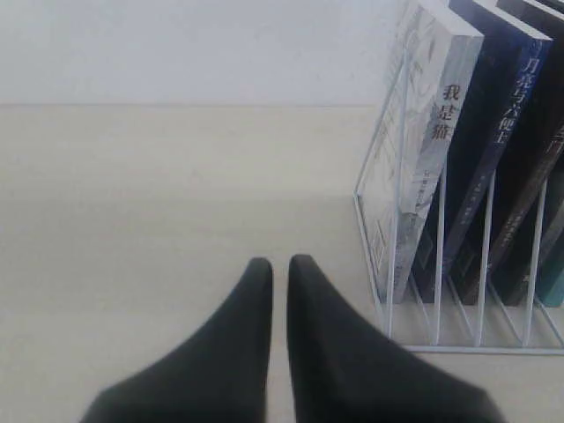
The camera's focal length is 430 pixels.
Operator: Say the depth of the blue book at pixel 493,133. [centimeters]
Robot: I'd estimate 27.2 centimeters.
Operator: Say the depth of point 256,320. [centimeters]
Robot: I'd estimate 8.1 centimeters.
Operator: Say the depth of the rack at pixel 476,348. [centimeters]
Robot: I'd estimate 31.9 centimeters.
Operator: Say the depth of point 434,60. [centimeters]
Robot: I'd estimate 25.9 centimeters.
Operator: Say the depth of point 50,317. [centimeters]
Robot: I'd estimate 33.2 centimeters.
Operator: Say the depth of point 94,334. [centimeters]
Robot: I'd estimate 32.1 centimeters.
